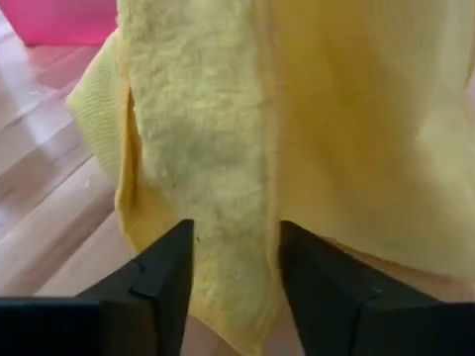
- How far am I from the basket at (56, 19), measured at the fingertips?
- roughly 319 millimetres
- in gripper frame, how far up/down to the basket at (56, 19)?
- 99 millimetres up
